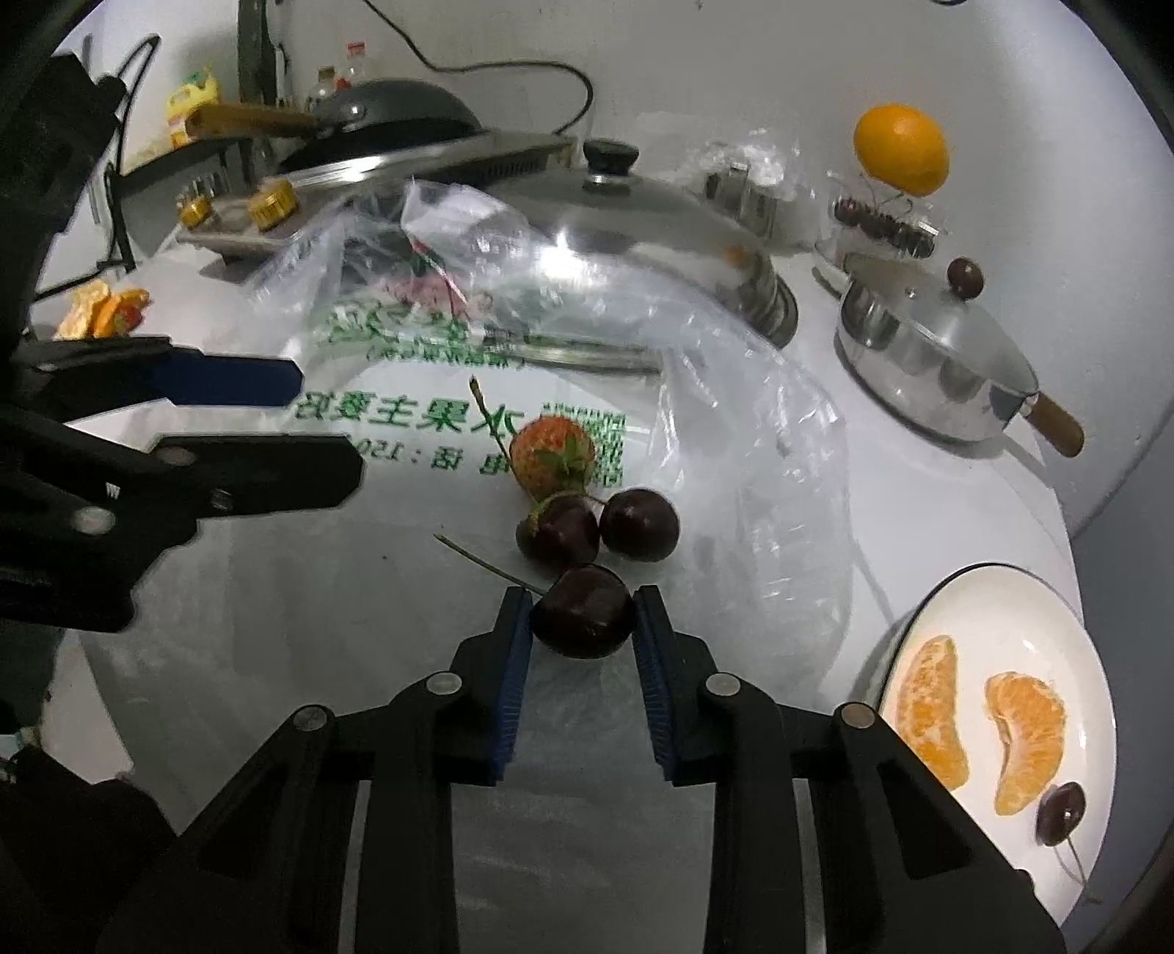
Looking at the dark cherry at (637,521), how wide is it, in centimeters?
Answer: about 2.6 cm
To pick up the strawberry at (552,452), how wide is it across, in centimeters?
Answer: about 3.0 cm
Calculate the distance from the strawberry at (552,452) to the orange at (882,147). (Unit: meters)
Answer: about 0.385 m
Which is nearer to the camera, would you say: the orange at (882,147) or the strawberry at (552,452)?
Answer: the strawberry
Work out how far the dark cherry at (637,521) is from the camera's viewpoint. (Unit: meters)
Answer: about 0.139 m
